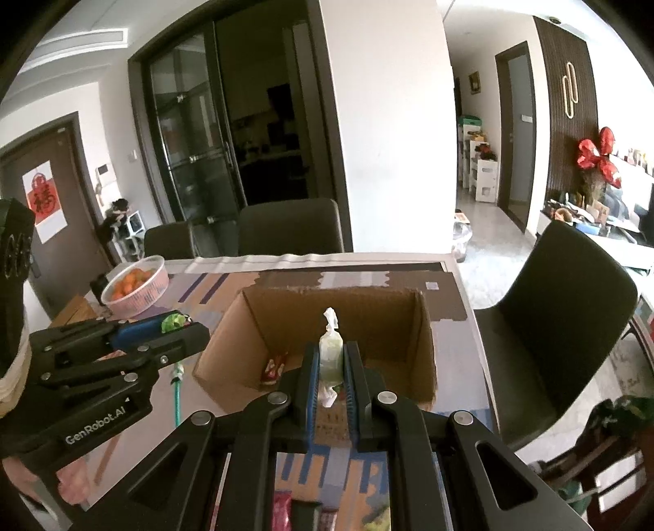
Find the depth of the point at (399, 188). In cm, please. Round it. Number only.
125

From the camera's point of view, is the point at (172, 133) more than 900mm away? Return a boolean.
true

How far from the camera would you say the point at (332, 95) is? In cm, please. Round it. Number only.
101

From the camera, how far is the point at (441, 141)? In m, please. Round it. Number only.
1.05

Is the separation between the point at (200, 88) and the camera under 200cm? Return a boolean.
true

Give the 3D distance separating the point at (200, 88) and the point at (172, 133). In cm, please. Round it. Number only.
44

